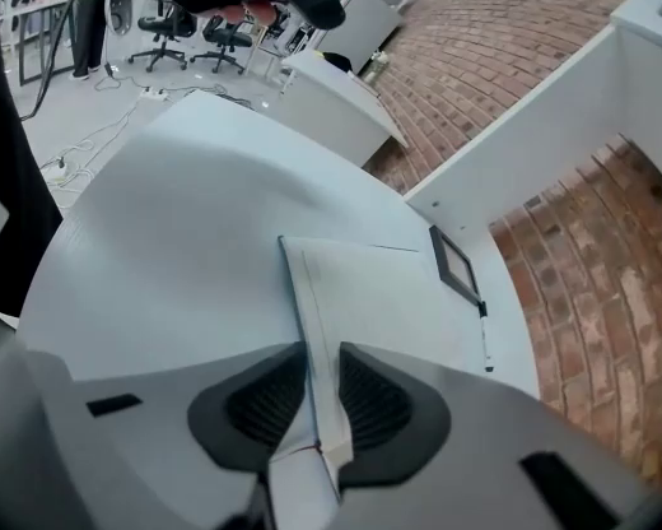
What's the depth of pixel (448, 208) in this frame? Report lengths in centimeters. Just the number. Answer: 34.5
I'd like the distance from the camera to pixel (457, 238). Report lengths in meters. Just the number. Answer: 0.427
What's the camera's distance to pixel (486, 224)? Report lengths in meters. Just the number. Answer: 0.388
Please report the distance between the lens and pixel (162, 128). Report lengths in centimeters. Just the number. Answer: 11.4
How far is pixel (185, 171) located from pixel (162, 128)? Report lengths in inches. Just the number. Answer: 2.6
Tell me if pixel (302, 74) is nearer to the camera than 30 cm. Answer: No.
